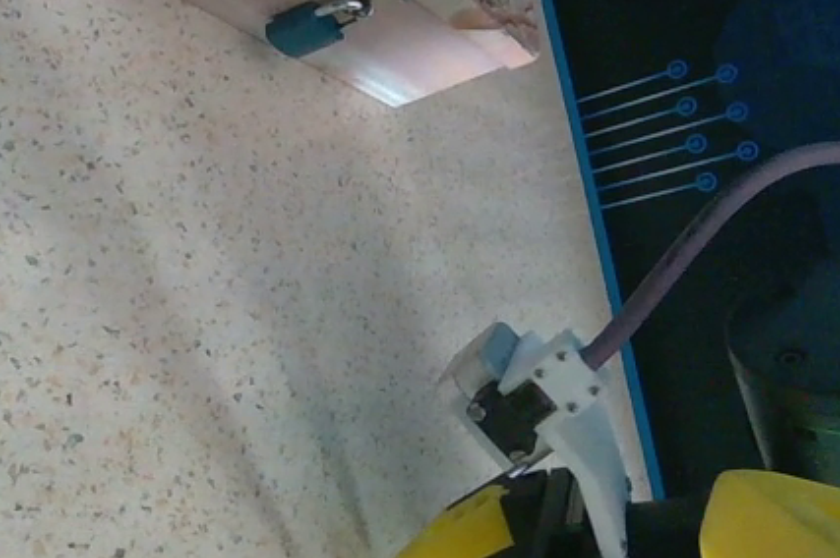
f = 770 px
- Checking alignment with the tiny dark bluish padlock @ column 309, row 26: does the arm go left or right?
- Left
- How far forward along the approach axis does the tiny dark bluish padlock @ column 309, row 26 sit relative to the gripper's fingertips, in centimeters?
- 25.4 cm
